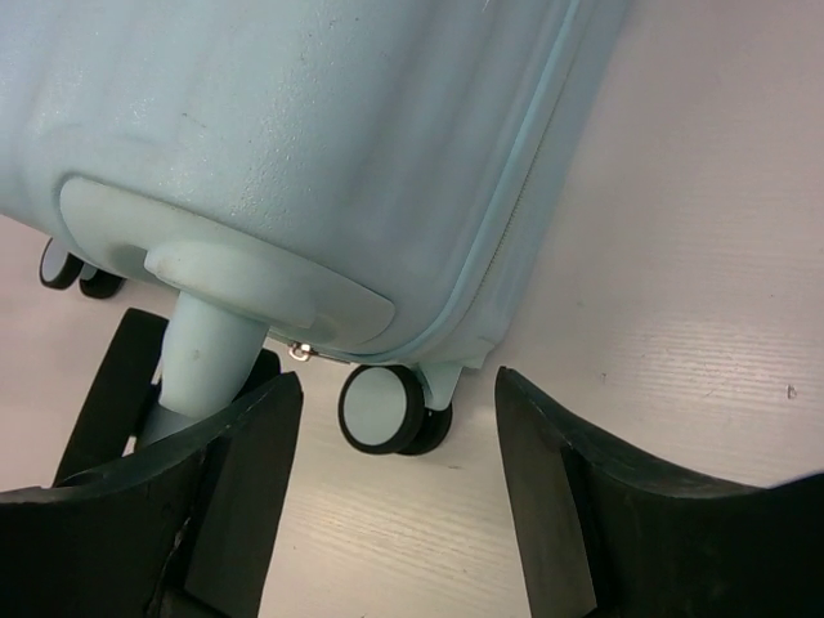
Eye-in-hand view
**Under the convention that brightness falls off with distance from the lens in a depth image, which object shows up more brightly, the double wheel at (384, 417) or the luggage at (287, 189)?
A) the double wheel
B) the luggage**
B

**If the gripper ignored the item closer to the image's top edge, which of the double wheel at (384, 417) or the luggage at (287, 189) would it pick?
A) the double wheel
B) the luggage**
A

**Scanning the photo bottom row first and moving up, which gets encountered earlier, the luggage at (287, 189) or the double wheel at (384, 417)?
A) the double wheel
B) the luggage**
A

**Does reaching the luggage at (287, 189) with the camera take a longer move than reaching the double wheel at (384, 417)?
A) no
B) yes**
A

